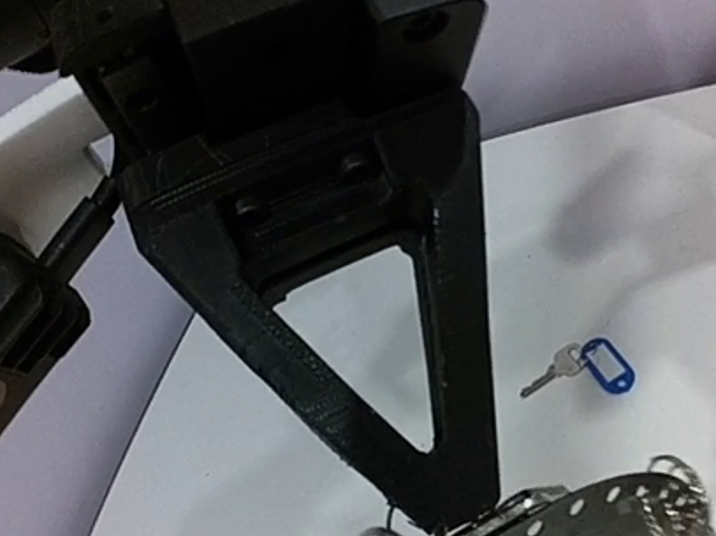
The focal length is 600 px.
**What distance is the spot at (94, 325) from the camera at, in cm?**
Approximately 68.2cm.

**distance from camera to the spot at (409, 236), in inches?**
About 4.6in.

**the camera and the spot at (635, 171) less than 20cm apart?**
no

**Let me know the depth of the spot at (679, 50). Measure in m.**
Close to 0.530m.

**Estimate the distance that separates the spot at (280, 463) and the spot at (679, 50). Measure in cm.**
Roughly 55.5cm.

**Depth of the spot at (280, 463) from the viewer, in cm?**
Somewhere near 48.7cm.

